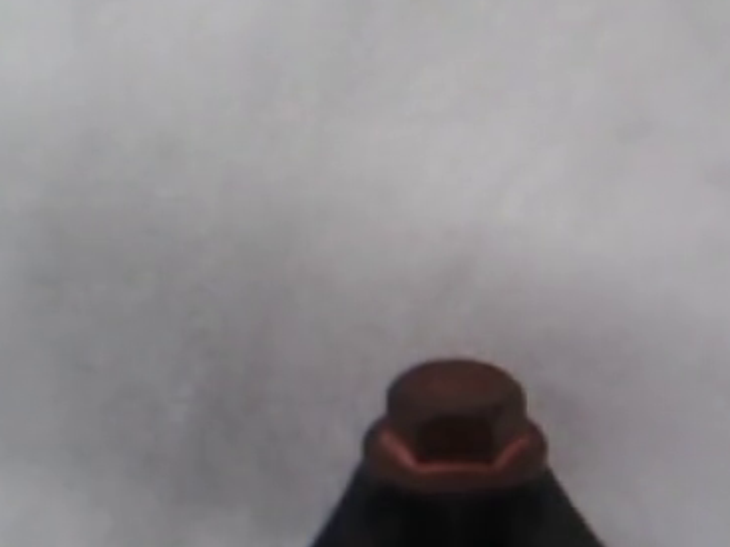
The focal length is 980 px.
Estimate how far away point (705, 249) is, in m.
0.132
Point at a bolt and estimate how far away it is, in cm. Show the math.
Position in the image: (456, 430)
Opposite edges: (368, 432), (527, 419)
Apparent size = sqrt((527 - 368)^2 + (432 - 419)^2) = 160 px
Real size ≈ 1.7 cm
Depth = focal length * real size / apparent size = 980 * 1.7 / 160 = 10.4 cm
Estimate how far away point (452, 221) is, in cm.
12.5
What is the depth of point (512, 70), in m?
0.122
